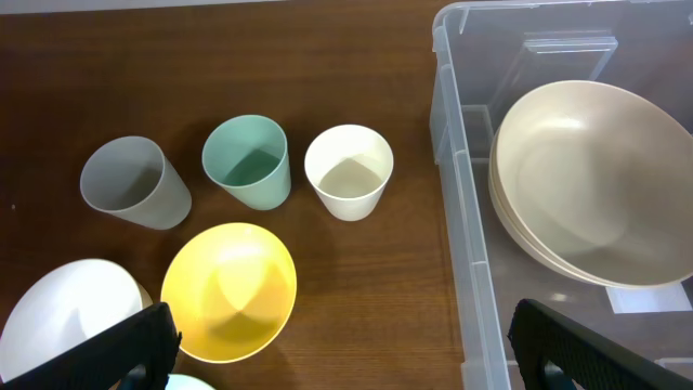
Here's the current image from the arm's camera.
To drag the white round bowl located at (592, 155) away from the centre of the photo, which way should it be pulled, right or left?
right
Suppose the green plastic cup located at (246, 147) stays put and the grey plastic cup located at (133, 189) is blown away from it. Would the grey plastic cup located at (133, 189) drift to the right in the photo?
no
Should someone push the green plastic cup located at (246, 147) leftward, as the camera sees it, to bring it within the gripper's reach?
no
If the left and right halves of the photo were swapped, would the grey plastic cup located at (133, 189) end up in the right half?
yes
